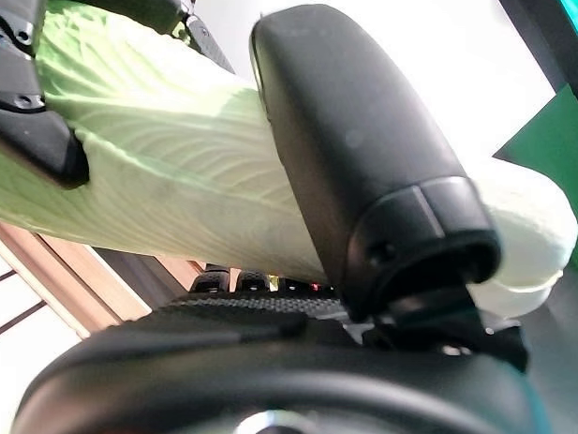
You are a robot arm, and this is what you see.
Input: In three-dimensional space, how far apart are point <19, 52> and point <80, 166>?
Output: ~0.050 meters
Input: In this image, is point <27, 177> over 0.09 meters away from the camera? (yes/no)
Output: Yes
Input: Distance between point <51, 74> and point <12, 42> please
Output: ~0.016 meters
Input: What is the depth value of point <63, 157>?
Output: ~0.119 meters
